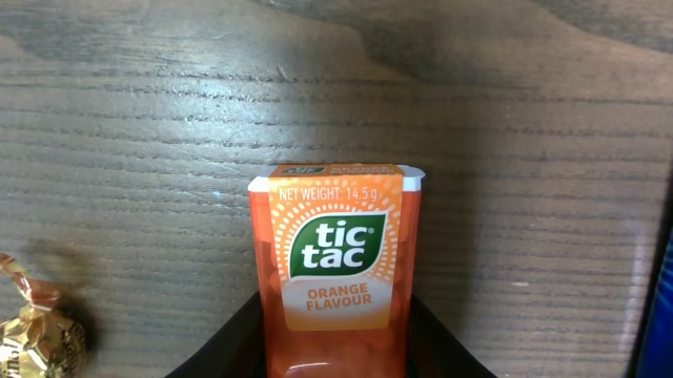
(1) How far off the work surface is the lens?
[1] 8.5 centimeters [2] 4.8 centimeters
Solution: 1
